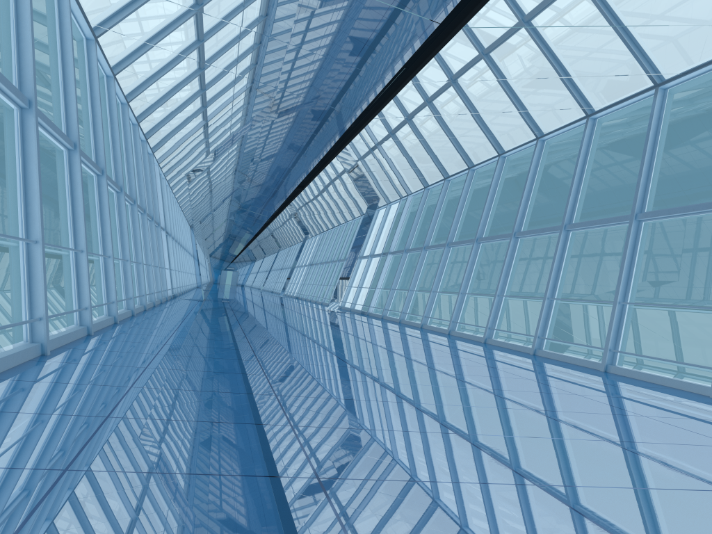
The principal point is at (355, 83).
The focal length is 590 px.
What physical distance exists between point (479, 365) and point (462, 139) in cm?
576

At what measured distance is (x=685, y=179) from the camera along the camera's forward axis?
43133mm

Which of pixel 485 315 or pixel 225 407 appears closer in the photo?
pixel 225 407

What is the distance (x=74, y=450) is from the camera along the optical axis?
2.57 m

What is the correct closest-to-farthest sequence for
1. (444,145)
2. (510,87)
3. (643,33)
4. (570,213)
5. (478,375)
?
(478,375), (643,33), (510,87), (570,213), (444,145)

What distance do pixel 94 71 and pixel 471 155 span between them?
9197 mm

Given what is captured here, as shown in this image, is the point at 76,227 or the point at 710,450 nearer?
the point at 710,450

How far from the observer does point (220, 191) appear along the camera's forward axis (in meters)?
23.3

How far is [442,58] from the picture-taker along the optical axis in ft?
24.1

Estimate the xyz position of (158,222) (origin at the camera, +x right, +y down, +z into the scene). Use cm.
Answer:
(-629, 442, 1878)

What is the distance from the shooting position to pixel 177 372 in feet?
16.1

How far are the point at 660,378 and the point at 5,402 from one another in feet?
23.7

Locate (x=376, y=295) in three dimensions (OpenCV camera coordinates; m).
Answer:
(0.75, 7.73, 21.51)

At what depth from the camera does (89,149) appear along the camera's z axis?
21.7 metres

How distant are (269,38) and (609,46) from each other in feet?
14.7

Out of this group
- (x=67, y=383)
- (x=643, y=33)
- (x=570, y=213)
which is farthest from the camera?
(x=570, y=213)

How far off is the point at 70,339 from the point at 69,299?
12.4 metres

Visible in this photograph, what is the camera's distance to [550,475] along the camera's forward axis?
2.86 metres

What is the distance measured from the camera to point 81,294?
7139mm

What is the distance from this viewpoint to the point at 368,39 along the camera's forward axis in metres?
7.21

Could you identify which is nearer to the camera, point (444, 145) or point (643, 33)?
point (643, 33)

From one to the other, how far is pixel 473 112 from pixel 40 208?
705cm

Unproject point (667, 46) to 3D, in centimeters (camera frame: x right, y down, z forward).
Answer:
(418, -49, 789)
